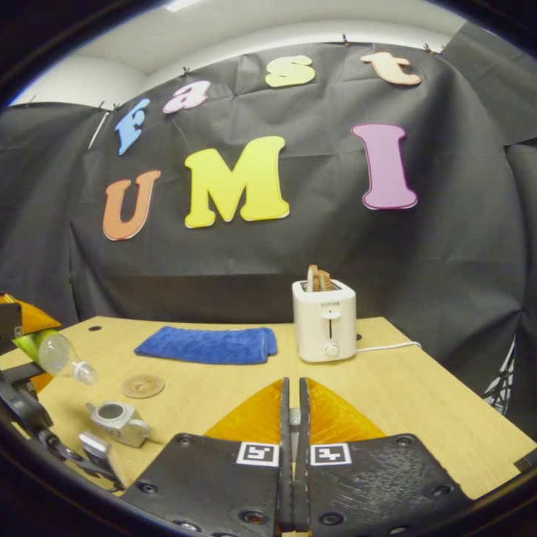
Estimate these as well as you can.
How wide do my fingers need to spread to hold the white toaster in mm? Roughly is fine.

Edge to edge, the white toaster spans 118 mm.

